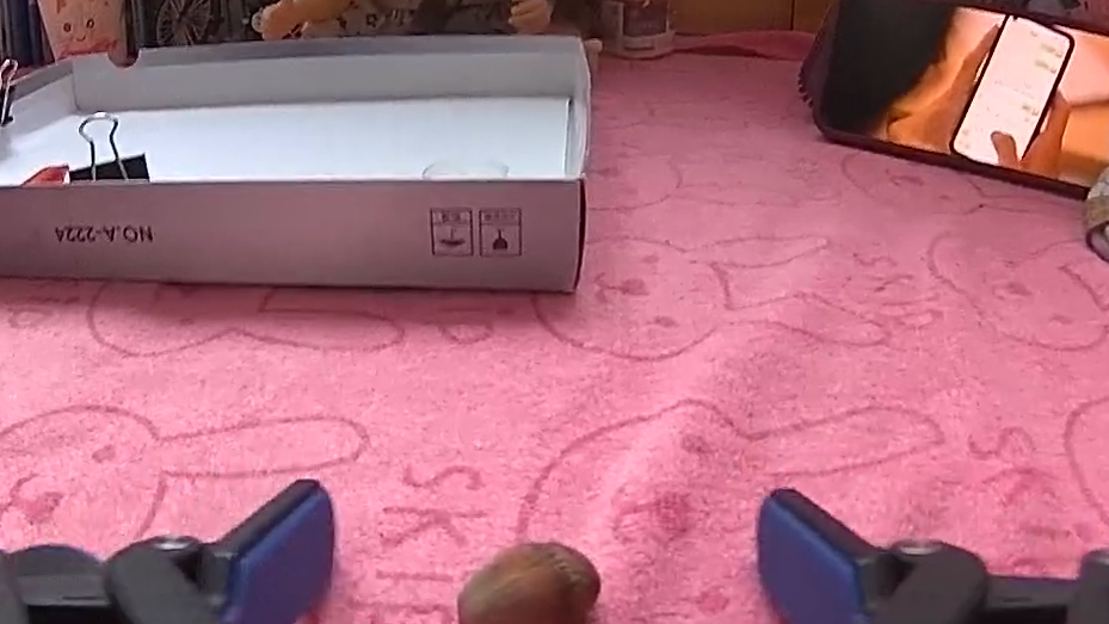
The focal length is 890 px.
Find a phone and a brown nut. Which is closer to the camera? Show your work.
Phone: at (898, 75), depth ≈ 39.3 cm
Brown nut: at (534, 593), depth ≈ 13.9 cm
Compare the depths: 13.9 < 39.3
Answer: brown nut
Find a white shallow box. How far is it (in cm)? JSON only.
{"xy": [460, 205], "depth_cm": 25.3}
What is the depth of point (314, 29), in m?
0.529
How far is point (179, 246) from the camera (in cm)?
26.1
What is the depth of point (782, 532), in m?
0.131
